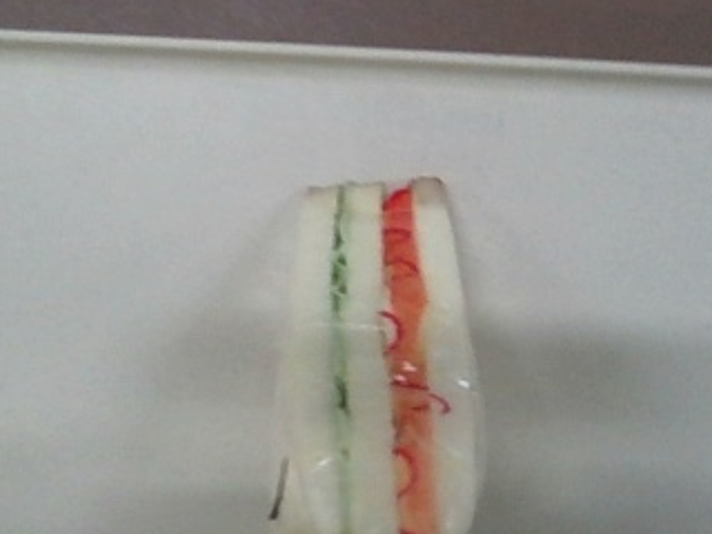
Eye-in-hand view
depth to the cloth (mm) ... No cloth in this image.
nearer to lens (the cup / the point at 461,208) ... Cup not visible.
the point at 67,432 depth estimate (mm) ... 302
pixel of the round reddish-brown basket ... Not found.
sensor-to-sandwich distance (mm) ... 233
depth reading for the point at 263,281 (mm) ... 297
